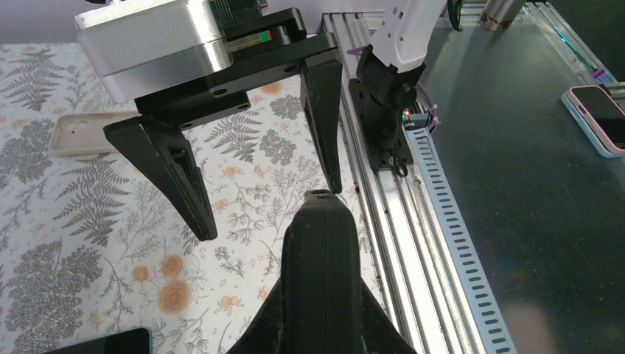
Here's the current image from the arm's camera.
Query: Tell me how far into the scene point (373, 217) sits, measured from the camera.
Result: Approximately 47.8 centimetres
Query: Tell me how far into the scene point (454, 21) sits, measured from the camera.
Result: Approximately 70.9 centimetres
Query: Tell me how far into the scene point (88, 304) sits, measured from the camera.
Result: Approximately 38.8 centimetres
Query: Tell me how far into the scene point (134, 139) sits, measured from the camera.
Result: Approximately 15.7 centimetres
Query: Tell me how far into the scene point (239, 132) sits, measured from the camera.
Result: Approximately 53.6 centimetres
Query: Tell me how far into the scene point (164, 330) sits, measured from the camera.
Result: Approximately 38.1 centimetres
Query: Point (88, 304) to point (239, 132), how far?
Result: Approximately 31.3 centimetres
